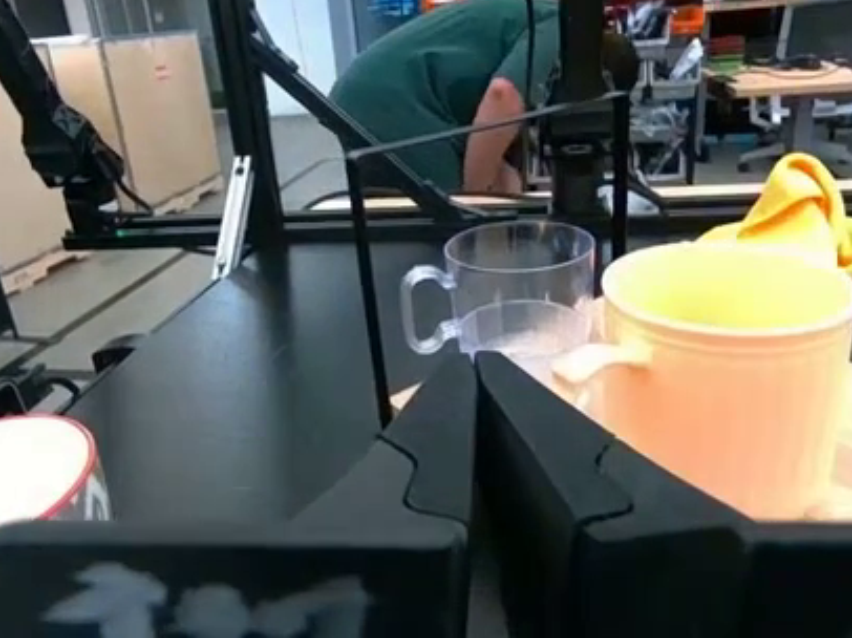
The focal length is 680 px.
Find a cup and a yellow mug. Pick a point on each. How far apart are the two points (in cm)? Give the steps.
Cup: at (7, 471), depth: about 22.9 cm
Yellow mug: at (710, 378), depth: about 22.3 cm
Offset across the image: about 23.9 cm
Depth offset = 22.9 - 22.3 = 0.6 cm
Straight-line distance = sqrt(offset across the image^2 + depth offset^2) = sqrt(23.9^2 + 0.6^2) = 23.9 cm
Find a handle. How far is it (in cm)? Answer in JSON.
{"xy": [422, 273], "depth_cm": 31.9}
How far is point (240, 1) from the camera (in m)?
0.709
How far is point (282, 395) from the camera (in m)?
0.466
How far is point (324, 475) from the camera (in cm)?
38.1
